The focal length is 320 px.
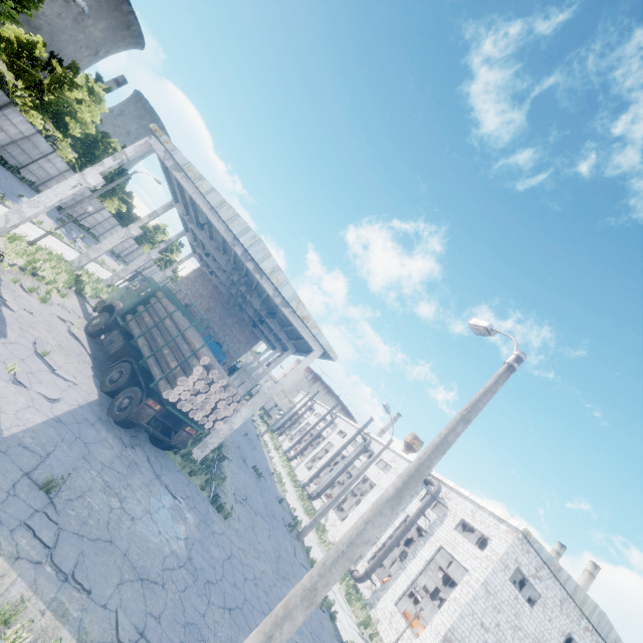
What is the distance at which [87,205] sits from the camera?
3803 centimetres

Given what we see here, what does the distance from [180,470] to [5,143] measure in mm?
30364

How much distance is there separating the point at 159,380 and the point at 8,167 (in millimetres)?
28933

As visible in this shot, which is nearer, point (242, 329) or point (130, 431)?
point (130, 431)

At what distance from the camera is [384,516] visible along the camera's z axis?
5.69 m

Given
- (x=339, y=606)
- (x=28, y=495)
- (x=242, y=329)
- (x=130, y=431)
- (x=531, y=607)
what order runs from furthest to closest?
(x=242, y=329) → (x=531, y=607) → (x=339, y=606) → (x=130, y=431) → (x=28, y=495)

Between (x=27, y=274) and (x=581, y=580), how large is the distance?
100717 mm

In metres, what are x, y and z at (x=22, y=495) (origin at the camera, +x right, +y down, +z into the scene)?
(-5.32, 3.10, 5.73)

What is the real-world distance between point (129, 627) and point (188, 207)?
20887mm

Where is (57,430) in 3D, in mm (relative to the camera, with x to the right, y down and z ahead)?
(-6454, 2667, 7867)

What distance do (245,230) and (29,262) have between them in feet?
31.9

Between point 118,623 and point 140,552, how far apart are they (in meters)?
2.00

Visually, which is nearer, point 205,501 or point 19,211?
point 205,501

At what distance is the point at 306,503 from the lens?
3600 centimetres

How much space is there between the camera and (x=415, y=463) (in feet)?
20.0

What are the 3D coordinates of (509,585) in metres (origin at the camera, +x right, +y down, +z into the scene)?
(12.06, 16.88, 20.58)

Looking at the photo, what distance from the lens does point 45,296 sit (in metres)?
12.6

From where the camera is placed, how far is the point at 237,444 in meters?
26.2

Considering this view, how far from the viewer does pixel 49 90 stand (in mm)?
25031

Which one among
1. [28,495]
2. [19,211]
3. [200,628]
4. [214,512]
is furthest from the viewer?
[19,211]

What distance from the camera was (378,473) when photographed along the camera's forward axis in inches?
1391

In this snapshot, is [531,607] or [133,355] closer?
[133,355]

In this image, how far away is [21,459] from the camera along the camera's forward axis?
20.6ft
